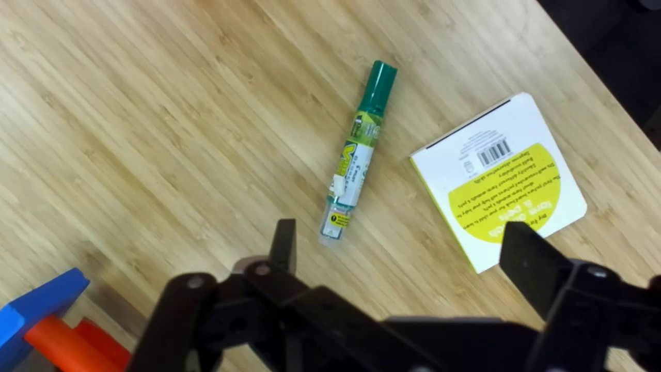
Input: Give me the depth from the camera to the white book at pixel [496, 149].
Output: That's 26.5 centimeters.
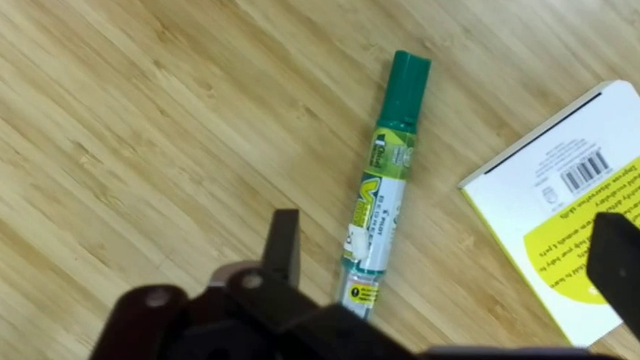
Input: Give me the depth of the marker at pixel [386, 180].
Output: That's 23.9 centimeters.
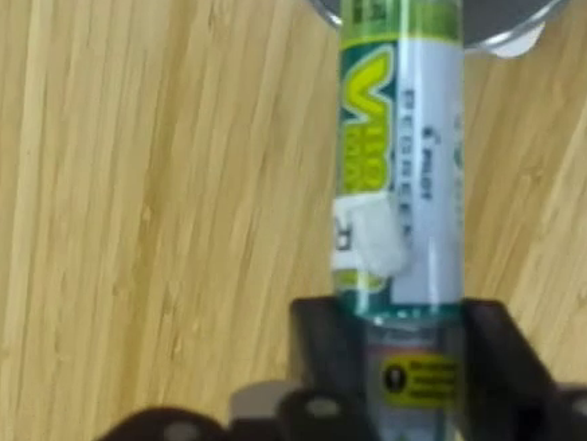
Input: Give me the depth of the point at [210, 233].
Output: That's 42.4 centimeters.
